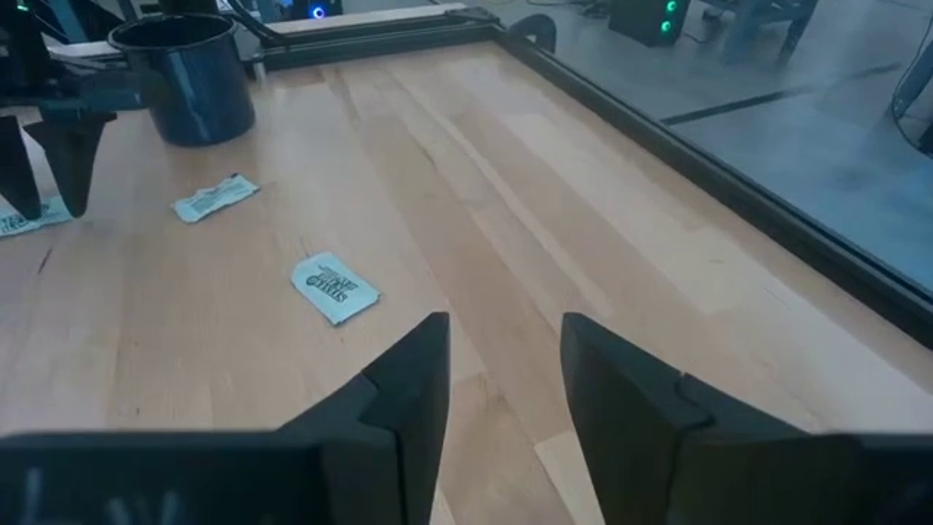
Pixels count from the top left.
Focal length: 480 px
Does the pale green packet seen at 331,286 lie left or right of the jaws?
Left.
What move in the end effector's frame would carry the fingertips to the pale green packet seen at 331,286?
Left 3.9 inches / down 2.6 inches / forward 7.4 inches.
